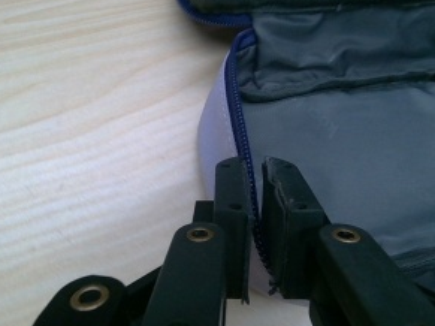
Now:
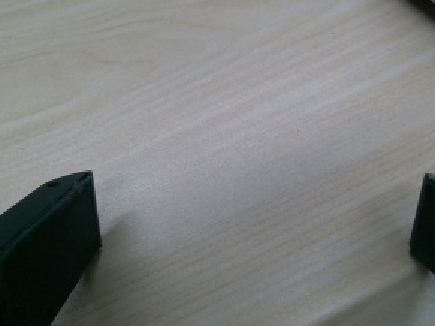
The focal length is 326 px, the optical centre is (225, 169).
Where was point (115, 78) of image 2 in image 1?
out of view
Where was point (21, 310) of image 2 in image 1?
on the gripper
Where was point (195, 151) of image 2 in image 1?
out of view
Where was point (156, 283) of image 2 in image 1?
out of view
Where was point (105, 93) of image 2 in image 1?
out of view
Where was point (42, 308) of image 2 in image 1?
on the gripper
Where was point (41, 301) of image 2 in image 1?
on the gripper
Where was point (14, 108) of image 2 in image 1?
out of view
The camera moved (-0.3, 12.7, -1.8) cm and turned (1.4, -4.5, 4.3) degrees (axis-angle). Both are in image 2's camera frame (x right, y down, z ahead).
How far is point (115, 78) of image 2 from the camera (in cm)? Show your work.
Match in image 1: out of view, so can't triangulate
Estimated depth ≈ 12.8 cm
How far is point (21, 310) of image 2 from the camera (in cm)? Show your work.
Match in image 1: it moves with the camera, so can't triangulate
Estimated depth ≈ 5.9 cm
